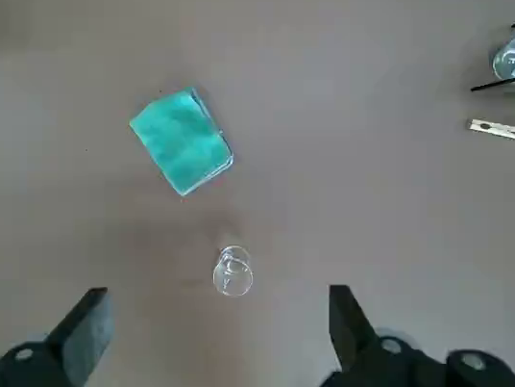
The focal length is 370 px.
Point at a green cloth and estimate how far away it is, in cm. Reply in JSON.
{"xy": [177, 129], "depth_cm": 58.8}
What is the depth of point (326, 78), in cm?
59.5
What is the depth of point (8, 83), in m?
0.601
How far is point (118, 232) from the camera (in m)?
0.625
